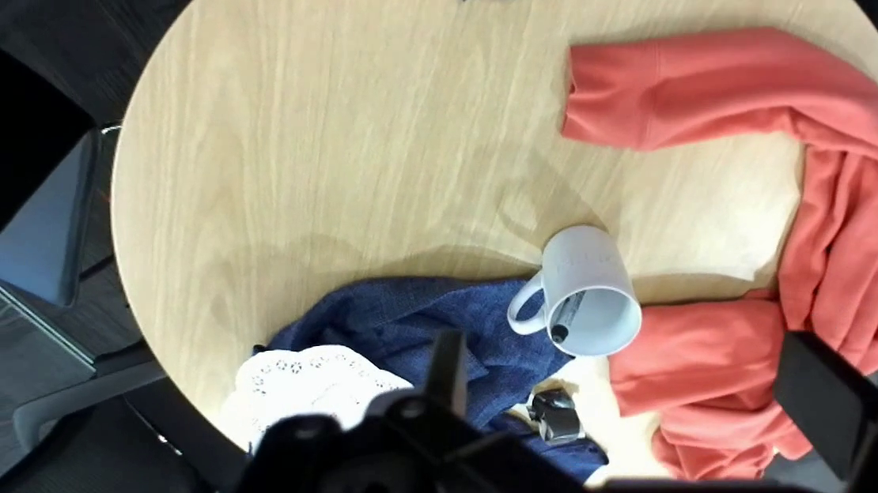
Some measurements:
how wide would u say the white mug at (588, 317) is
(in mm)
approx. 114mm
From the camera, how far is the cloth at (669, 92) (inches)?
approx. 20.6in
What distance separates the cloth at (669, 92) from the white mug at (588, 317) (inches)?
approx. 9.2in
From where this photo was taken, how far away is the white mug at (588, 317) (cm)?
approx. 60.9cm
